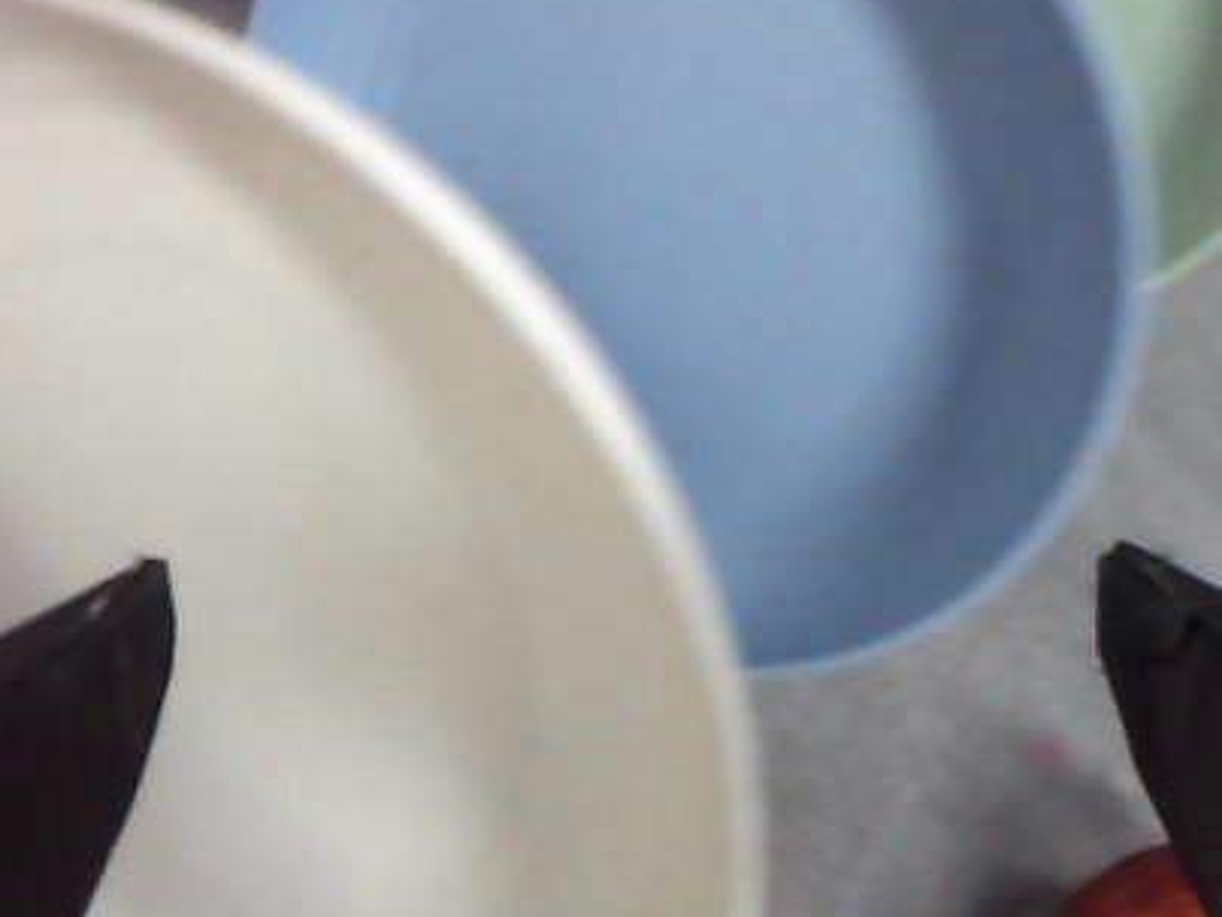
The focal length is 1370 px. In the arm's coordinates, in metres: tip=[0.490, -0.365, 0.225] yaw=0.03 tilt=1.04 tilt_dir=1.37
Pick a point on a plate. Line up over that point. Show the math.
Plate: at (742, 46)
Where the gripper would land: (395, 877)
Offset right in the image ≈ 0.048 m
Offset up in the image ≈ 0.160 m
Image right, in the arm's axes = (cos(yaw), sin(yaw)) = (cos(0.03), sin(0.03)) = (1.000, 0.030)
Image up, in the arm's axes = (-sin(yaw), cos(yaw)) = (-0.030, 1.000)
Move = offset right × image right + offset up × image up = 0.048 × (1.000, 0.030) + 0.160 × (-0.030, 1.000) = (0.043, 0.161) m
Target = tip + move = (0.490, -0.365) + (0.043, 0.161) = (0.533, -0.204) m
Length of the move = √(0.043² + 0.161²) = 0.167 m
Lined up before moving (within 0.02 m)? 0.167 ≥ 0.02, so no
